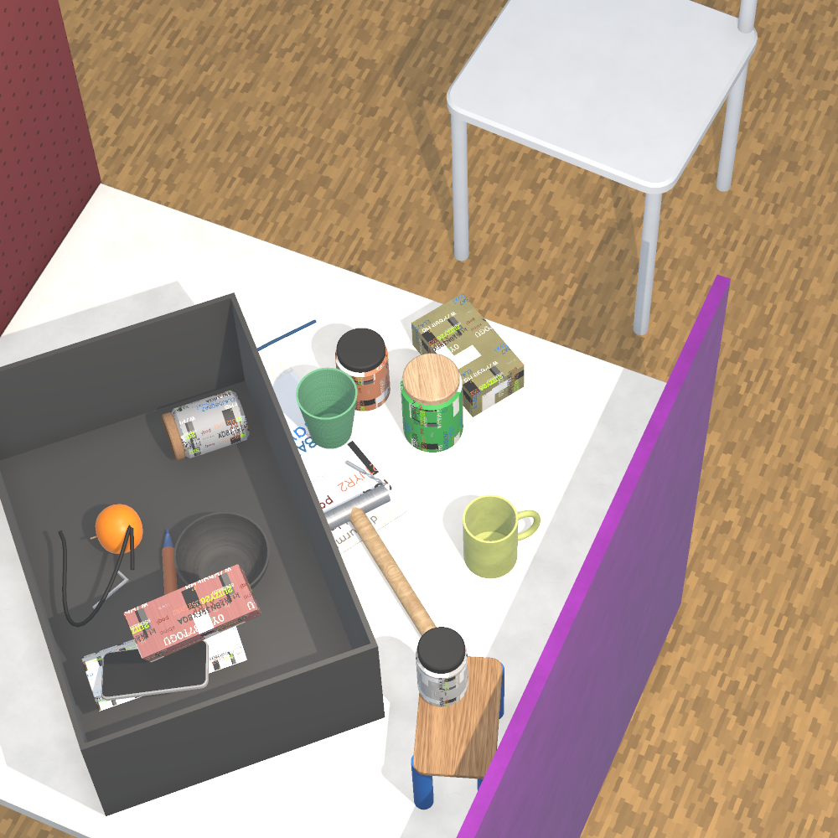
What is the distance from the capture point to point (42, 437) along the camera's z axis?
333.5 centimetres

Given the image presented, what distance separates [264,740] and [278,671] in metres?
0.142

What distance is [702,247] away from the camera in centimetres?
436.0

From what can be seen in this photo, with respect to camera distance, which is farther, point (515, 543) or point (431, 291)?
point (431, 291)

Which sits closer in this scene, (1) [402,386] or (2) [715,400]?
(1) [402,386]

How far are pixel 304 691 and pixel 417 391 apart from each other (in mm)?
498

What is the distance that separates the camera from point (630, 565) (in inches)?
125.00

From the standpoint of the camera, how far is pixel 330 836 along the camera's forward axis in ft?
9.914

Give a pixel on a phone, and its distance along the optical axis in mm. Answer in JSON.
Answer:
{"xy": [154, 675], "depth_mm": 3027}

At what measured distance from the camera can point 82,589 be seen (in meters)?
3.226

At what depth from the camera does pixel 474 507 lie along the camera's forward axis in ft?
10.438

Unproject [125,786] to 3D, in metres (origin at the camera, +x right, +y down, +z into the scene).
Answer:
(-0.388, 0.485, 2.992)

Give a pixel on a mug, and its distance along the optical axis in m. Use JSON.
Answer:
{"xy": [494, 535], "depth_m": 3.253}

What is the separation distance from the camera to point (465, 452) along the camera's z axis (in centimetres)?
333.2

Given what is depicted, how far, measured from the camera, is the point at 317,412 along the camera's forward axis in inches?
132.07

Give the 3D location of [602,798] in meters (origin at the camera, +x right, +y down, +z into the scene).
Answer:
(0.306, 0.631, 3.770)

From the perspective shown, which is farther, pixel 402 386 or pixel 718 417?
pixel 718 417

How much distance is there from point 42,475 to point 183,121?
1.413 m

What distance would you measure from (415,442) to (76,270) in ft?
2.054
